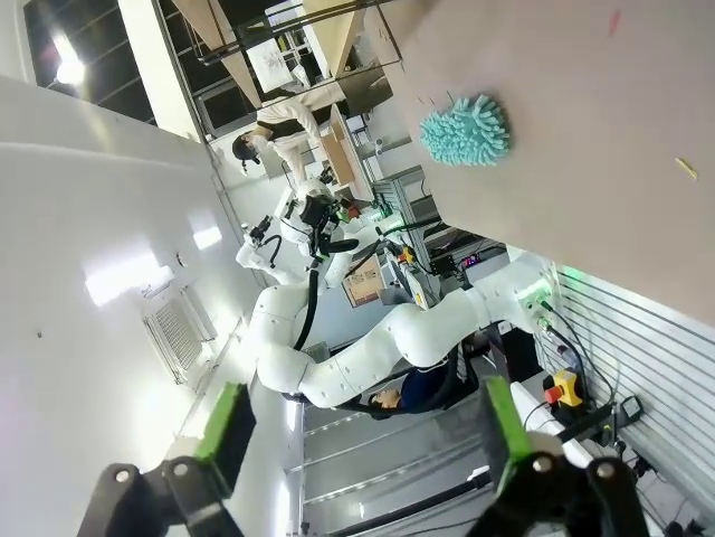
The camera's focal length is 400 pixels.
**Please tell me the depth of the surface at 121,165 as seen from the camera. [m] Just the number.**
2.953

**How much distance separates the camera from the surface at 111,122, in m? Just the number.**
2.943

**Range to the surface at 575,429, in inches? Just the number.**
22.6

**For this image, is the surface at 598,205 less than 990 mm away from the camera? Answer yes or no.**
yes

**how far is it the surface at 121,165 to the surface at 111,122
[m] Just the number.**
0.451

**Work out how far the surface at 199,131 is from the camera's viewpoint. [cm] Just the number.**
506.8

